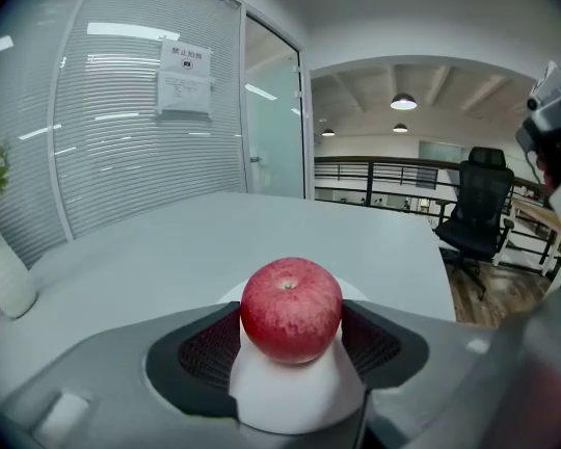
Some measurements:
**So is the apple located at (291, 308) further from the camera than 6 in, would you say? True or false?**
False.

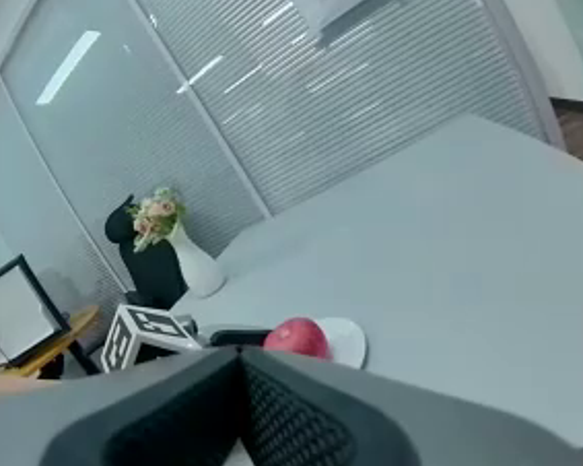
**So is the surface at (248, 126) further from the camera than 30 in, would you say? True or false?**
True.

